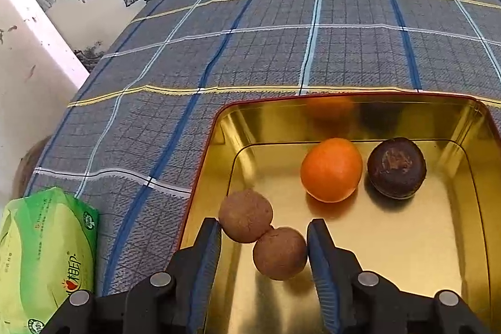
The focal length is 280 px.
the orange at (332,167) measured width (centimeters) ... 3.8
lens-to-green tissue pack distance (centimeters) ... 14.2
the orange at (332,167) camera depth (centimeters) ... 15.3
